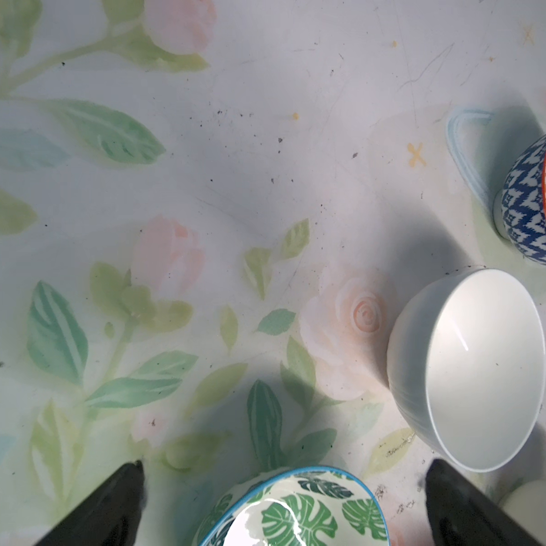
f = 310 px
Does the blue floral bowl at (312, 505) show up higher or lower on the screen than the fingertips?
Lower.
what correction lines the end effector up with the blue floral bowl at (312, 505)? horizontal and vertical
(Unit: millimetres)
19 right; 113 down
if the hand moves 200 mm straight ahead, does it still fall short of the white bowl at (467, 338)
Nope.
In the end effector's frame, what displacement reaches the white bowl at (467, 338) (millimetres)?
148 right; 54 down; 141 forward
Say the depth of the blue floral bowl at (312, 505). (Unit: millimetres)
194
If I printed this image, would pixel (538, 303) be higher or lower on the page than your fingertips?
Higher.
